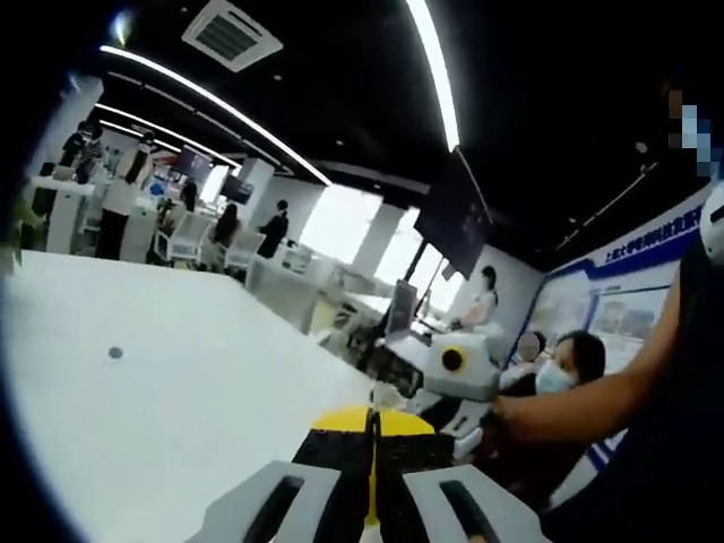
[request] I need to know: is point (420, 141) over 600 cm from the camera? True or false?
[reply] false
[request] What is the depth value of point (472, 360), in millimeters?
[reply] 242 mm
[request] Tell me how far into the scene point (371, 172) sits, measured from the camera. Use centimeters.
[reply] 397.9 cm
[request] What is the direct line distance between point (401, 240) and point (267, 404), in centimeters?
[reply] 437.6 cm
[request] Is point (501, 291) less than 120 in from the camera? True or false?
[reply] false
